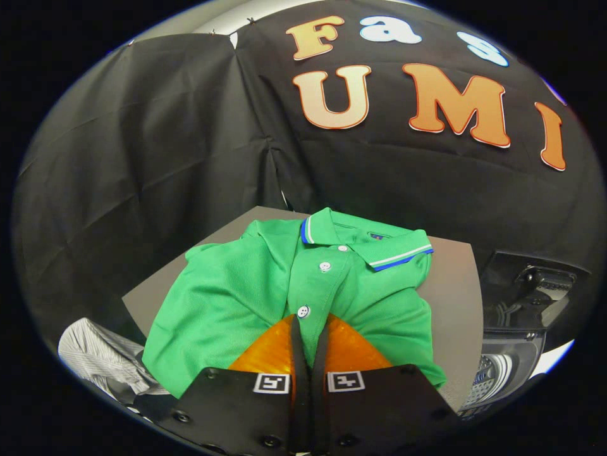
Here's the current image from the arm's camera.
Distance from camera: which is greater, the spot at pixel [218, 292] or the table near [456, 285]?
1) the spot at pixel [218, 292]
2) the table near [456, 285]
2)
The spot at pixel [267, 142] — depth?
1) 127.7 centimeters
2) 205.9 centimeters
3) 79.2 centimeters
3)
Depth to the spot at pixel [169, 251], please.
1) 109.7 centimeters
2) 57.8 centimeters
2)
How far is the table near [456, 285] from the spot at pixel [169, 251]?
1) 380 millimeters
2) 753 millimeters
2)
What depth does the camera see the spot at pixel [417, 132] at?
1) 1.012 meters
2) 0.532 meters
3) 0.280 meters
2)
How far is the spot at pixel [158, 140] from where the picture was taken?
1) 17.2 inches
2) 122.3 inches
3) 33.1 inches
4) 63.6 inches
1)
